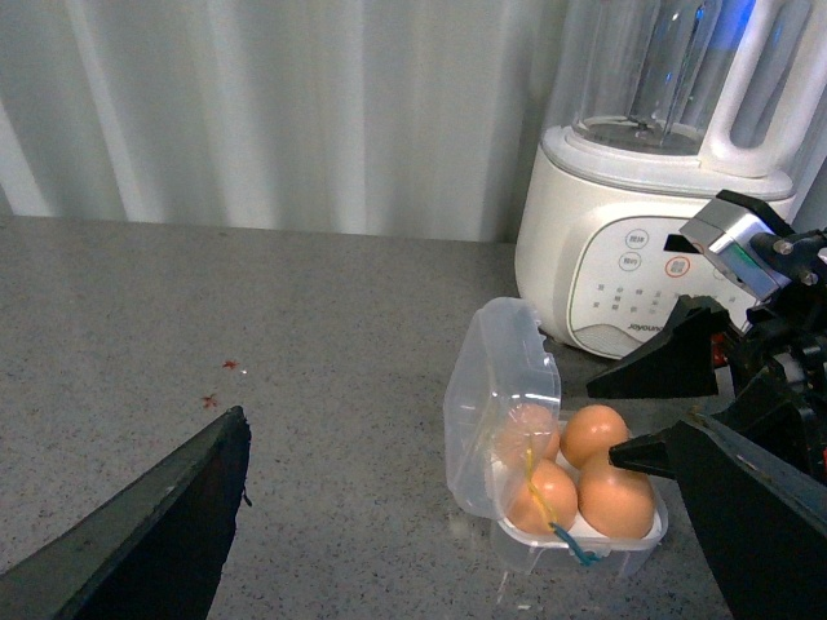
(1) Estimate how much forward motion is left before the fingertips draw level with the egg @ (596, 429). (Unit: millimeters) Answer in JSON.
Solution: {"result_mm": 167}
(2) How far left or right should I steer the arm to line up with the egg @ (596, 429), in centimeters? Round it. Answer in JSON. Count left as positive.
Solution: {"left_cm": -11}
